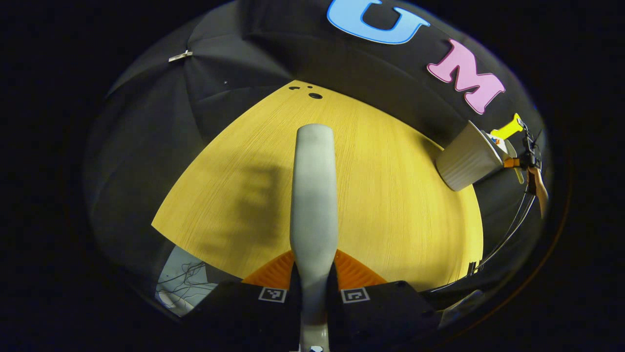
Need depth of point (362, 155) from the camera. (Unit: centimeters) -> 39.7 cm
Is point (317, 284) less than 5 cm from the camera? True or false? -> false
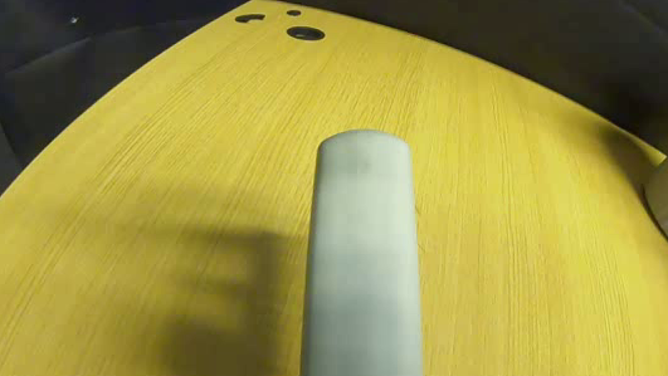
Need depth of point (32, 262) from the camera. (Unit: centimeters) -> 22.6 cm
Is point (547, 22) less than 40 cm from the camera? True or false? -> false
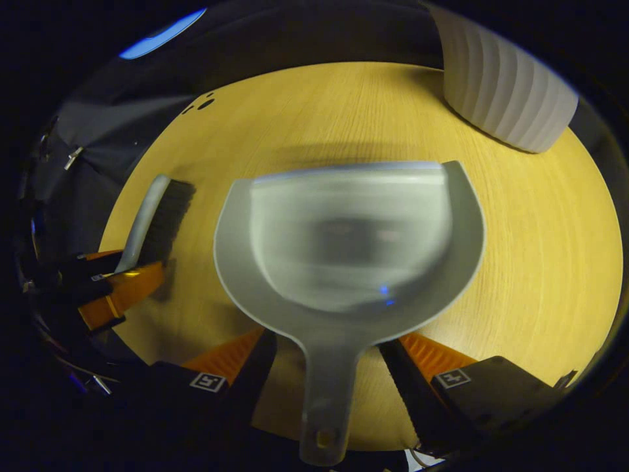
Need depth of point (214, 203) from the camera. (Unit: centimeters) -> 25.5 cm
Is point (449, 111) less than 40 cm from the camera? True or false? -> true
